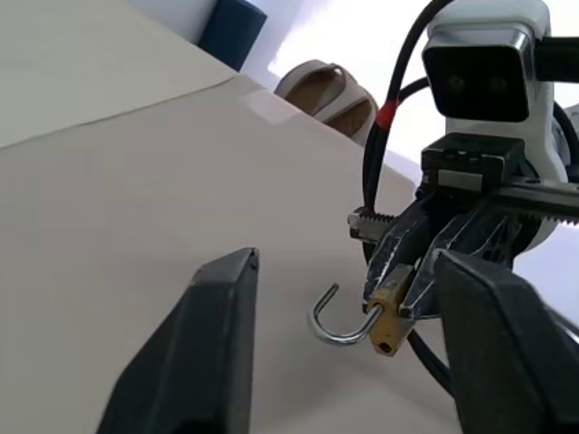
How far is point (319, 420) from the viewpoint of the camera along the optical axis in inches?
10.39

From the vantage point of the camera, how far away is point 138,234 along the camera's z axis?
1.059 feet

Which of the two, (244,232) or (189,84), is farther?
(189,84)

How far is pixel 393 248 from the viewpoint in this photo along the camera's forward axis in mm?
195

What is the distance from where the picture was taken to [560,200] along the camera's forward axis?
0.199m

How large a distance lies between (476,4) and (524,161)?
0.222 ft

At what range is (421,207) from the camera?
227mm

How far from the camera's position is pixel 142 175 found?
1.254 ft

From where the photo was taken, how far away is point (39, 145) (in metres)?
0.354

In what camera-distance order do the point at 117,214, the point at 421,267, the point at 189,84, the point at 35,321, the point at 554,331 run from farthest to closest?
1. the point at 189,84
2. the point at 117,214
3. the point at 35,321
4. the point at 421,267
5. the point at 554,331

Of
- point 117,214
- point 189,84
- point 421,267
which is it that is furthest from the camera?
point 189,84

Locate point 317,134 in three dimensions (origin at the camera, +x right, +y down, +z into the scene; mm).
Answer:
(34, -98, 649)

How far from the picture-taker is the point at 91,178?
350mm

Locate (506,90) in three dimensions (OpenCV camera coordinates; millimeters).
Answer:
(85, -50, 212)

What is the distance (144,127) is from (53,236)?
0.589 ft

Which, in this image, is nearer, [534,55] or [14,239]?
[534,55]

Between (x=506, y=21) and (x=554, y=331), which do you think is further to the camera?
(x=506, y=21)

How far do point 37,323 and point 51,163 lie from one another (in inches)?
5.49

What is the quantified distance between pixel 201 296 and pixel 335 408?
0.221 m

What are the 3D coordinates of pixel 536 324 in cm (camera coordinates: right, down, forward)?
(3.3, 1.4, 7.1)

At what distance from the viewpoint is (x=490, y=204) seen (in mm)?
215

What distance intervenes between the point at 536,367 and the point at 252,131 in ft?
1.657

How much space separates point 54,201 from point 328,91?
0.834 metres
